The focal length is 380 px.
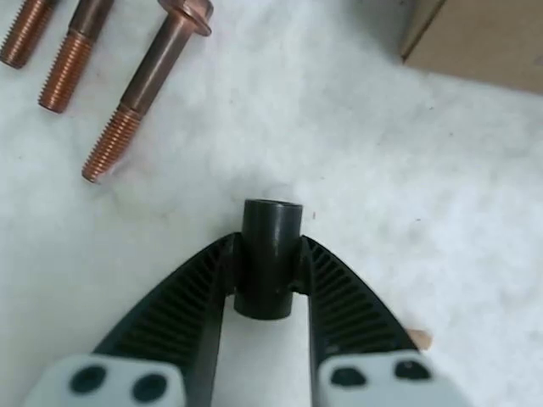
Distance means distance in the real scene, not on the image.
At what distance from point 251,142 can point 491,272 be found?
0.292ft

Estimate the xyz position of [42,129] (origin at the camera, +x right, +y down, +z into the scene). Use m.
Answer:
(-0.085, -0.027, 0.138)

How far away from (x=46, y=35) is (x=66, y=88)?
0.026 metres

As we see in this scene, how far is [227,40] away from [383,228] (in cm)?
8.5

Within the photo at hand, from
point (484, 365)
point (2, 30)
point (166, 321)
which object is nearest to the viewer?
point (166, 321)

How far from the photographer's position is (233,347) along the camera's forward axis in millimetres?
128

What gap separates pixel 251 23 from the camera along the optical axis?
135mm

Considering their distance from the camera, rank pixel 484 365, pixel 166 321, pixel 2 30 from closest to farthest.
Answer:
pixel 166 321
pixel 484 365
pixel 2 30

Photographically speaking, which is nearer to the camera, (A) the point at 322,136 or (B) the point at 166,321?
(B) the point at 166,321

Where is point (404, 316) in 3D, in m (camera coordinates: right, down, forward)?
(0.040, 0.037, 0.124)

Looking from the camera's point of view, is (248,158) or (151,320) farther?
(248,158)

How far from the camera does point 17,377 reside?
131mm

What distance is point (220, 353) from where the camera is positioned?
12.8 centimetres

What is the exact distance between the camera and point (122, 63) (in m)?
0.137

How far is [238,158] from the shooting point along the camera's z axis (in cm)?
13.2

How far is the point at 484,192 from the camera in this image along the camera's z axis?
12.5cm

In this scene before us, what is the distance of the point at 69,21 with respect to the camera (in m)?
0.132

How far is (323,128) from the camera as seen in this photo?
13.0cm

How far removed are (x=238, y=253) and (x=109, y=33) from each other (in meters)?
0.093

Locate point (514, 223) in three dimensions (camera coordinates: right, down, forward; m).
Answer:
(0.075, 0.006, 0.123)

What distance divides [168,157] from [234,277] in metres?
0.049
